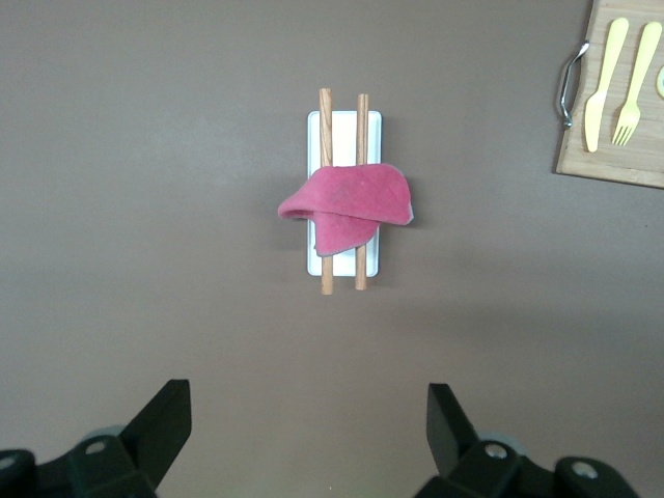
Does reaching the small crimson-pink towel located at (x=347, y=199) mean moving the hand left or right?
Options: left | right
right
please estimate depth for the small crimson-pink towel
Options: 5.1 inches | 2.7 inches | 18.6 inches | 9.7 inches
18.6 inches
Gripper vs the small crimson-pink towel in the camera picture: move up or move down to point straight at it?
Options: down | up
up
